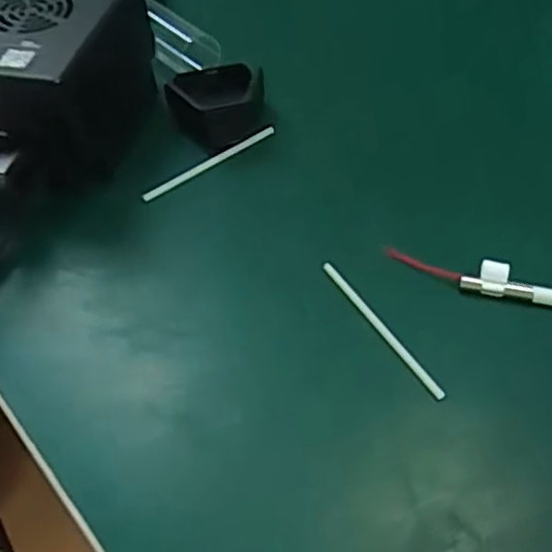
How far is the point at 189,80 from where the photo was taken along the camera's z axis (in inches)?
11.35

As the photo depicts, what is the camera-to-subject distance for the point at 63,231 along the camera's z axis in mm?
249

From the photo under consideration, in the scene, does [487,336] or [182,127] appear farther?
[182,127]

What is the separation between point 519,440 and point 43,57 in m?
0.206

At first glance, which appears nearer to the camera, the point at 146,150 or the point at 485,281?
the point at 485,281

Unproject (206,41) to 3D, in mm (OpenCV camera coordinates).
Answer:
(-29, -98, 293)

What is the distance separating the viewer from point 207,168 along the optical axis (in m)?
0.269

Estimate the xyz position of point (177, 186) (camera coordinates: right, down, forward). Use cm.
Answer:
(-3.7, -3.4, 26.4)

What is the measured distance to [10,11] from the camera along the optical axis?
0.840 ft

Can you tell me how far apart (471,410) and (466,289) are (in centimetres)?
4.7

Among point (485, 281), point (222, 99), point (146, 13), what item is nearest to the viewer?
point (485, 281)

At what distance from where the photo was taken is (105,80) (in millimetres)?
285

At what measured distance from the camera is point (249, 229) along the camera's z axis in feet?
0.900

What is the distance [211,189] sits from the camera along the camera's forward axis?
0.270 meters

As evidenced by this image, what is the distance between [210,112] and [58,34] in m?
0.059

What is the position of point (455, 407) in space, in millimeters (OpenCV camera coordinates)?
(64, 46, 242)

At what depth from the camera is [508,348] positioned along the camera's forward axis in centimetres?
22.6

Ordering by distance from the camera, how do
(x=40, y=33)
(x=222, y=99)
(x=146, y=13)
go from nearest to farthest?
(x=40, y=33) < (x=222, y=99) < (x=146, y=13)

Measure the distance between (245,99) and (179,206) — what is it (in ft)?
0.158

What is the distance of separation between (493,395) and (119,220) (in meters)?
0.147

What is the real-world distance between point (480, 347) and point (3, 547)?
0.574 ft

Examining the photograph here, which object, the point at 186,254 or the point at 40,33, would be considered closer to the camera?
the point at 40,33

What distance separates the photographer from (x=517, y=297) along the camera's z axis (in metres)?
0.218
